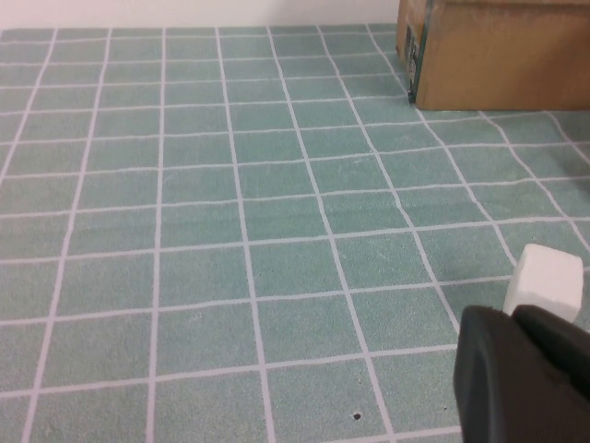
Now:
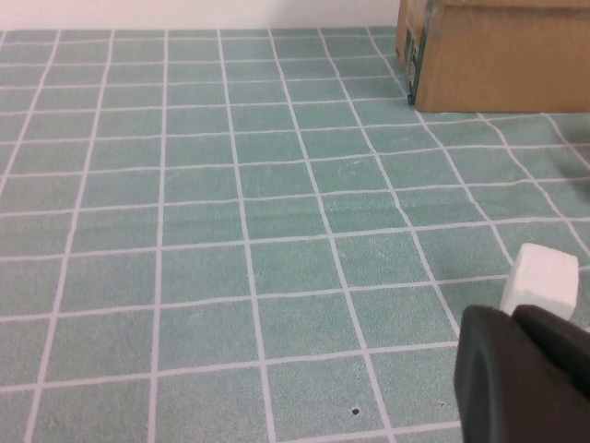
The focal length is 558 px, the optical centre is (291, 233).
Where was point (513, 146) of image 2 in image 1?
[514, 144]
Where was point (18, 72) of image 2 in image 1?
[15, 71]
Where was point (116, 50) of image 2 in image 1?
[113, 48]
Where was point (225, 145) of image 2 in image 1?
[224, 144]
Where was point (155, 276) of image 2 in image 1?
[153, 278]
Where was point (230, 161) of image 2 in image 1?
[229, 161]
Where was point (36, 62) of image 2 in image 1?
[32, 61]
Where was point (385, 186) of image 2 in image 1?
[386, 186]
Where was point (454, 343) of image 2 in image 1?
[456, 345]
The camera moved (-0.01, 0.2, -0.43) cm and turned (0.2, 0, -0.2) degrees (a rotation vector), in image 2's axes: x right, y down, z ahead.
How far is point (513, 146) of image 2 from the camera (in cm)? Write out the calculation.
Same point in image 1: (514, 144)
Lens distortion: small
Without the rotation = (514, 144) rotated by (-0.2, 0, 0.2) degrees = (514, 147)
Shift in x = 514 - 513 = 1 px, too small to triangulate
Estimated depth ≈ 40.5 cm
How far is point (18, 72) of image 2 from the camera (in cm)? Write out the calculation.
Same point in image 1: (15, 71)
Lens distortion: small
Without the rotation = (15, 71) rotated by (-0.2, 0, 0.2) degrees = (16, 72)
Shift in x = 16 - 18 = -2 px, too small to triangulate
Estimated depth ≈ 47.3 cm
